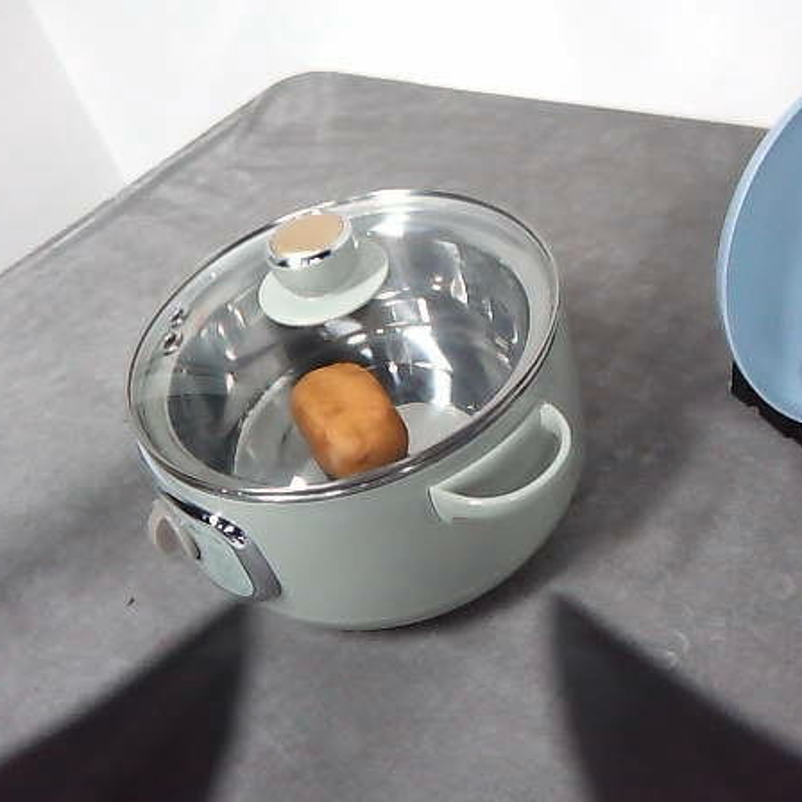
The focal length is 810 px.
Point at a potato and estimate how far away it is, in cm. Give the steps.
Position in the image: (351, 425)
Edge pixels: (308, 441), (388, 397)
Apparent size = √((388 - 308)² + (441 - 397)²) = 91 px
True size ≈ 5.2 cm
Depth = focal length × true size / apparent size = 810 × 5.2 / 91 = 46.3 cm
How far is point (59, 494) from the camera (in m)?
0.611
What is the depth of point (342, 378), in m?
0.469
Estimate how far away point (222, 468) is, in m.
0.479
